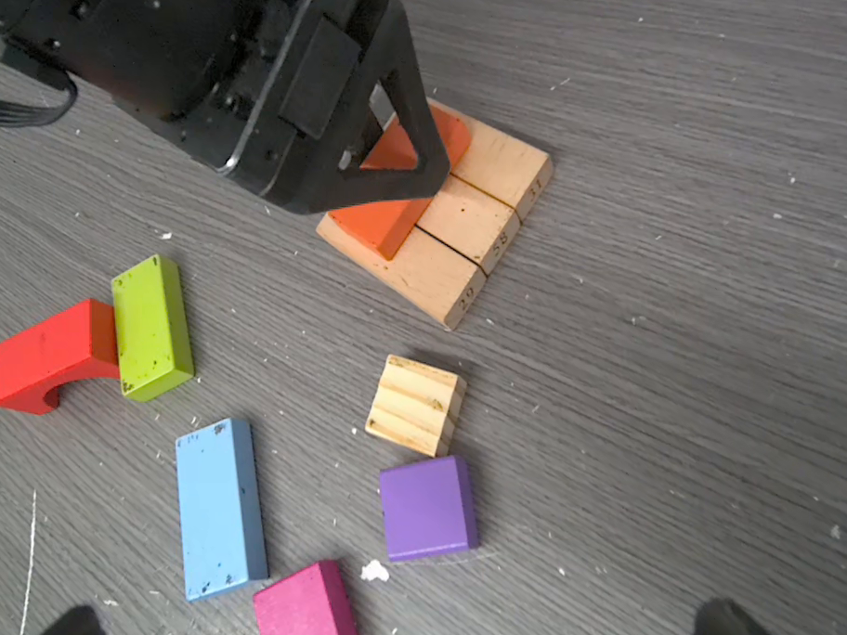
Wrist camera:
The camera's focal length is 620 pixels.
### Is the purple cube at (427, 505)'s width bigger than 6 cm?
no

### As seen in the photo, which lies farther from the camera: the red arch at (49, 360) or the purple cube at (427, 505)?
the red arch

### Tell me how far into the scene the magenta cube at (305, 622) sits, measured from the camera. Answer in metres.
0.218 m

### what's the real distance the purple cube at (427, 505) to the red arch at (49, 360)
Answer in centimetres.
19.0 cm

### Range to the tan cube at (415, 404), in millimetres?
231 mm

